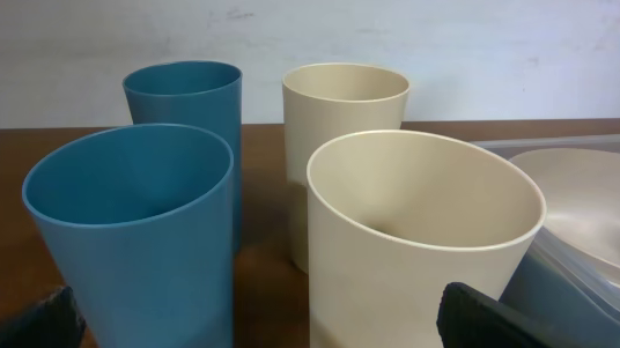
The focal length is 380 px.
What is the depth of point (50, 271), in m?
0.342
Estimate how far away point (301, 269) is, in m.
0.338
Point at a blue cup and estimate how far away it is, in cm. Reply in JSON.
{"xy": [127, 192], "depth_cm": 20.9}
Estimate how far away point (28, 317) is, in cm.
7.5
